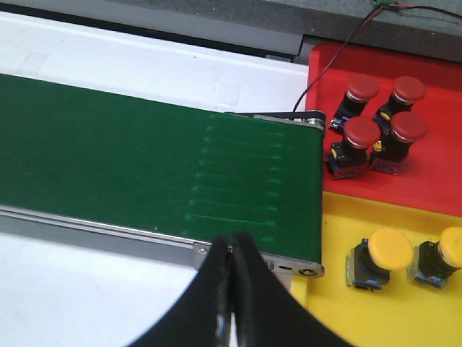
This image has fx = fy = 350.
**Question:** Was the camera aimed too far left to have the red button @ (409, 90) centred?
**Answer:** Yes.

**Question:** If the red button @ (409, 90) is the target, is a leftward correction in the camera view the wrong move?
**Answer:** Yes.

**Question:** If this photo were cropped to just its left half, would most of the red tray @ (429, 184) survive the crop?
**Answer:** No.

